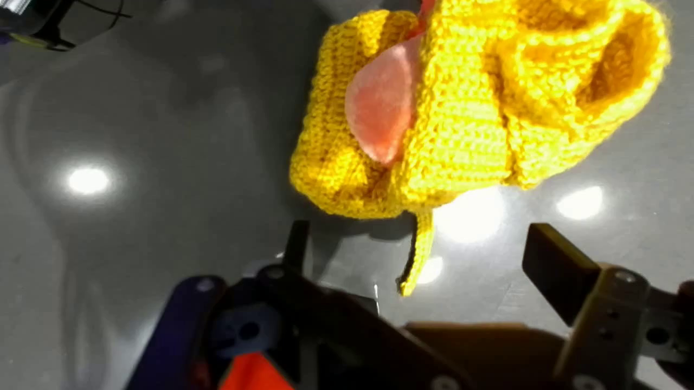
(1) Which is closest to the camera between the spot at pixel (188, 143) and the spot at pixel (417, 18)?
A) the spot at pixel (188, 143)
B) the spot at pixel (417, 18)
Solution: B) the spot at pixel (417, 18)
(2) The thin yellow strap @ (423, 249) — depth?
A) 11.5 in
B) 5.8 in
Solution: A) 11.5 in
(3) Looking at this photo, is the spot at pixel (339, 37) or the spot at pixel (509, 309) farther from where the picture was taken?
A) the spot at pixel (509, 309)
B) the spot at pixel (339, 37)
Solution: A) the spot at pixel (509, 309)
